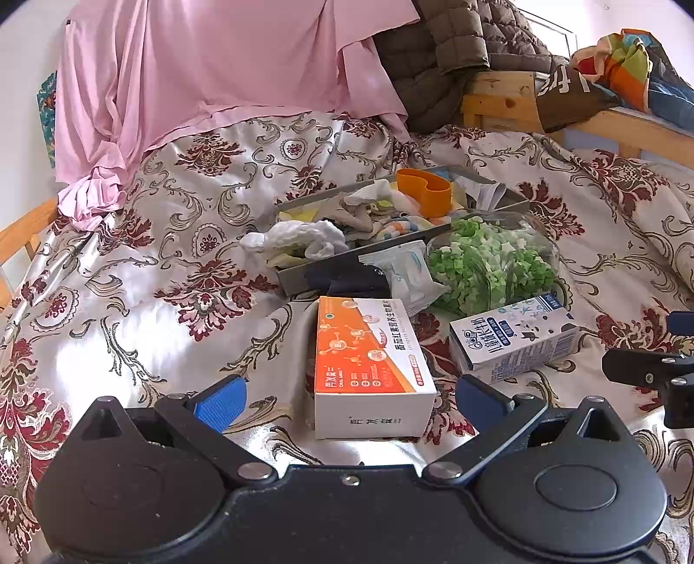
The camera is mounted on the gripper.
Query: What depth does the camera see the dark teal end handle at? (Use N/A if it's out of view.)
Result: N/A
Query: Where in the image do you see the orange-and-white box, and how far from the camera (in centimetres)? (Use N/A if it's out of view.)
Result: (369, 360), 21.2 centimeters
